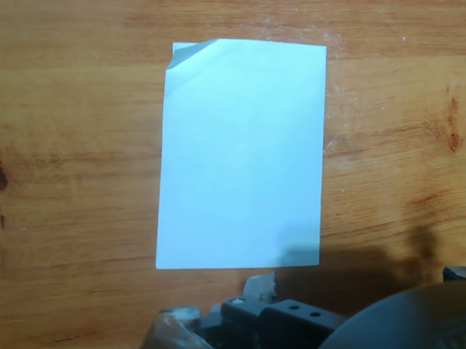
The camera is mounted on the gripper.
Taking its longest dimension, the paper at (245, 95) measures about 218 mm.
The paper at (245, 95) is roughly 153 mm across.
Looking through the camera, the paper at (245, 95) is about 422 mm away.
